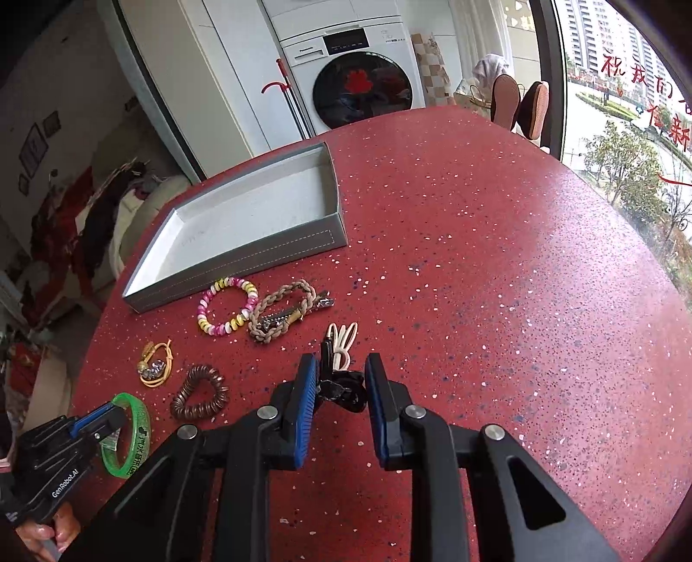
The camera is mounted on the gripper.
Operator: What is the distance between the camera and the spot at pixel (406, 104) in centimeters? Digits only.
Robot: 106.4
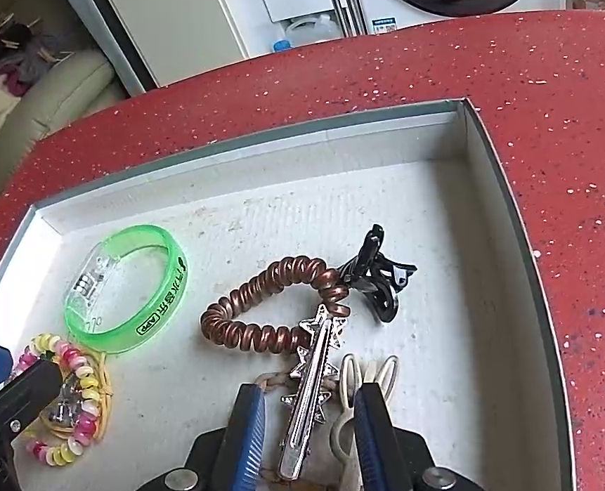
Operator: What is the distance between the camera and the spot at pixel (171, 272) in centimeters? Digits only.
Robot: 19.8
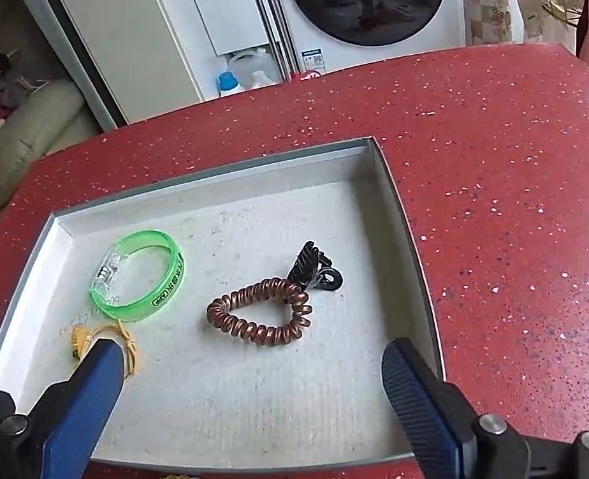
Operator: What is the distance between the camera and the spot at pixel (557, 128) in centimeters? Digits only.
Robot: 28.8
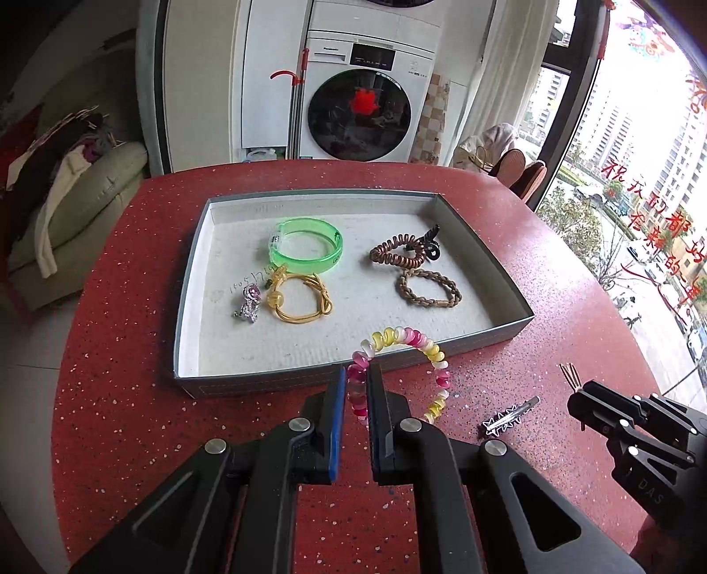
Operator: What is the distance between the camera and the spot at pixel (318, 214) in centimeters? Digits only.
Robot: 31.3
